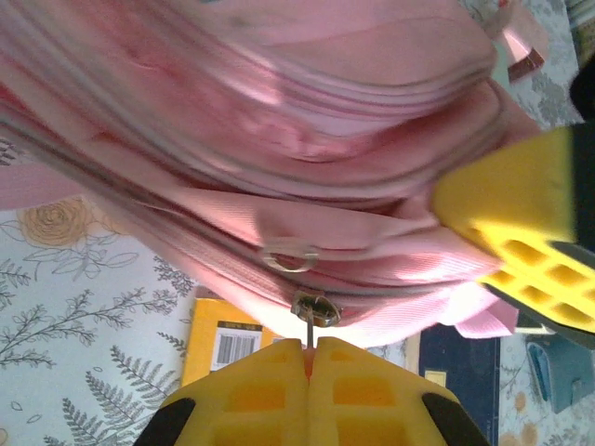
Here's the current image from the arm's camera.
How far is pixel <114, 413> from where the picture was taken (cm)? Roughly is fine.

23cm

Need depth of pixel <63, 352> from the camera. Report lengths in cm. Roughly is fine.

22cm

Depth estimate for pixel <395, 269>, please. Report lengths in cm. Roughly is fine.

11cm

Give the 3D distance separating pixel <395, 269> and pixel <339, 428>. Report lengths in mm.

65mm

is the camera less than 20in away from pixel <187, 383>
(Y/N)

Y

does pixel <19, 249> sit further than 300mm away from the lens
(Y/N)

N

